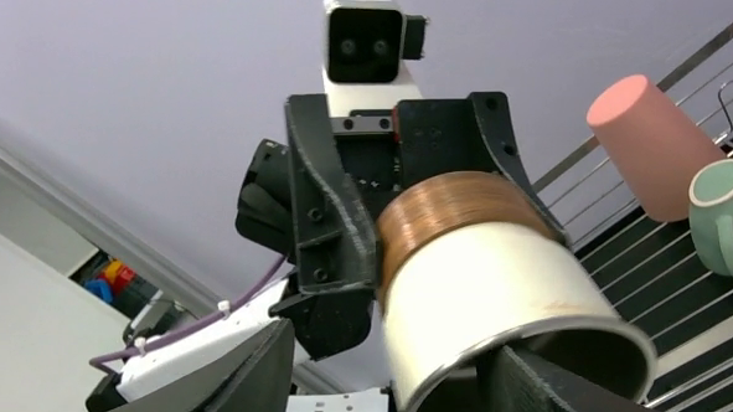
### To find the teal mug in a copy of this photo rotated 180 degrees, should you look on the left or right?
left

### To slide the teal mug toward the centre of the photo, which side of it should I push, left or right?
right

